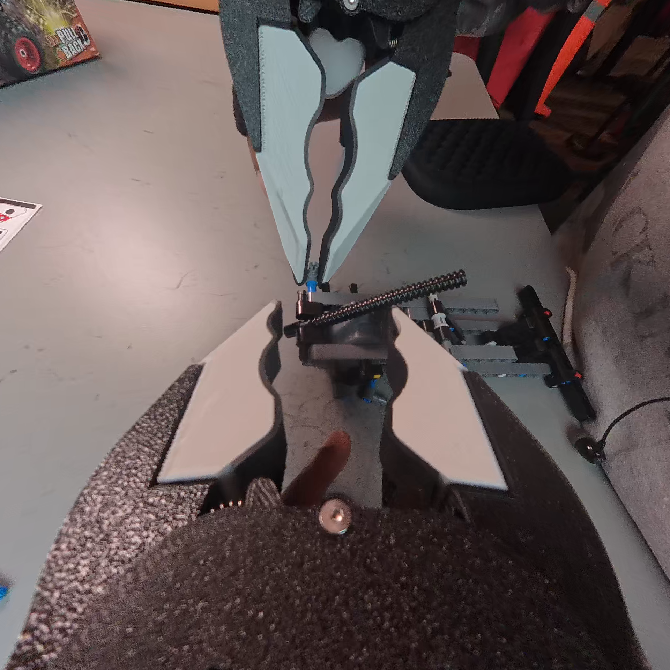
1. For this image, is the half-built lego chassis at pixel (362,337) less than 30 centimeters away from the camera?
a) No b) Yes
b
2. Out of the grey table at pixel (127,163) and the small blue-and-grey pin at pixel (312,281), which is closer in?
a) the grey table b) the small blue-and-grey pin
b
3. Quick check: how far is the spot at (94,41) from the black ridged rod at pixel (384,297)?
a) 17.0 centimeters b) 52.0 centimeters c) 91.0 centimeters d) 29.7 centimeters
b
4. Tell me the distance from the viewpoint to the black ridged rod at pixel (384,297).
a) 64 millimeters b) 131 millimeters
b
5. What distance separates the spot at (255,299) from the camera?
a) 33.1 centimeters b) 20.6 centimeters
b
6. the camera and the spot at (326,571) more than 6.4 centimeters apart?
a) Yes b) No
b
